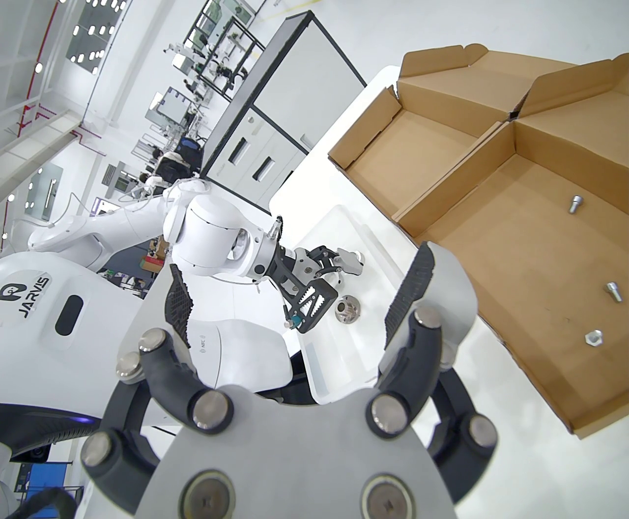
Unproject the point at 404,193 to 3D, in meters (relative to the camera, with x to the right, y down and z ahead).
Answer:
(0.213, -0.120, 0.470)

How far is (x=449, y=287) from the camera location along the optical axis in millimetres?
76

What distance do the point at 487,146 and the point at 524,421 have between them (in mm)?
360

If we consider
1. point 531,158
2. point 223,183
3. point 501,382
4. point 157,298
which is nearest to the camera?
point 157,298

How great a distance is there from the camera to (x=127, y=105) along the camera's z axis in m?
4.924

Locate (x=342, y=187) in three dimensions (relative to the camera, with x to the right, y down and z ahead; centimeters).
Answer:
(11.2, -17.6, 63.2)

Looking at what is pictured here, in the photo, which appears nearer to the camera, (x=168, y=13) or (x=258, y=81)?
(x=258, y=81)

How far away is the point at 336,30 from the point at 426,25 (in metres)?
1.666

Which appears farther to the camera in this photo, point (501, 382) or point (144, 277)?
point (144, 277)

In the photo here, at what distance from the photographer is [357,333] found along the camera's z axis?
436mm

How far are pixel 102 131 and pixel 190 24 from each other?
2952mm

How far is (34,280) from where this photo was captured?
328mm

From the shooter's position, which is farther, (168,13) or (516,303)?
(168,13)

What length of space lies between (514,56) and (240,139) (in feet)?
2.989

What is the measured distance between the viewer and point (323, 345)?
48.5 cm

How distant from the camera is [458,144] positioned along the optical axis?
1.382 feet

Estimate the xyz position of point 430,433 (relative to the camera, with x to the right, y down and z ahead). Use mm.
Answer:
(176, 242, 297)

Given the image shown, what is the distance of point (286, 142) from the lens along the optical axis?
1.071 m

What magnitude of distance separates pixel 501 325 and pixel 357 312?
223 mm

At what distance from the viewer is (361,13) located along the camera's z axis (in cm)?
260.0

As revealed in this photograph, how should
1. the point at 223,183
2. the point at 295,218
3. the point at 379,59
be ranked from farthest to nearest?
the point at 379,59 > the point at 223,183 > the point at 295,218

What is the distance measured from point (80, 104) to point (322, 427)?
7.442 metres

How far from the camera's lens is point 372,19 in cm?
234.2
